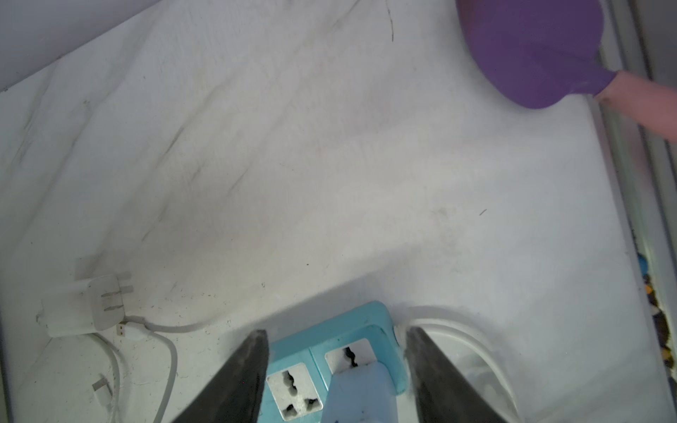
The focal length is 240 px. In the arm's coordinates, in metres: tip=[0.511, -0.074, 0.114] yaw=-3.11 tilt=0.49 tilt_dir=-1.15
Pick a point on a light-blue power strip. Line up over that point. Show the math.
Light-blue power strip: at (304, 347)
Going straight down, the gripper lands at: (360, 274)
Offset right in the image: about -0.038 m
Offset up in the image: about -0.047 m
Image right, in the arm's axes = (cos(yaw), sin(yaw)) = (cos(-3.11), sin(-3.11)) = (-1.000, -0.032)
Image up, in the arm's axes = (-sin(yaw), cos(yaw)) = (0.032, -1.000)
Move = offset right * image right + offset up * image up = -0.038 * (-1.000, -0.032) + (-0.047) * (0.032, -1.000) = (0.036, 0.048) m
Target = tip + move = (0.511, -0.074) + (0.036, 0.048) = (0.547, -0.026) m
Length of the move = sqrt(0.036^2 + 0.048^2) = 0.060 m
Lined up before the move (within 0.02 m)? 0.060 >= 0.02, so no
